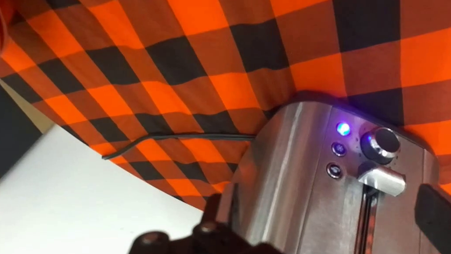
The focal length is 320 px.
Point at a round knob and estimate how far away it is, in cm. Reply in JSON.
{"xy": [379, 141], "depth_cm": 21.1}
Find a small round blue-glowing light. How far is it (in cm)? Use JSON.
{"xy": [344, 128], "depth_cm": 22.4}
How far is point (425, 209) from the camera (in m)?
0.153
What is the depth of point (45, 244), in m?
0.656
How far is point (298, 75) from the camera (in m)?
0.250
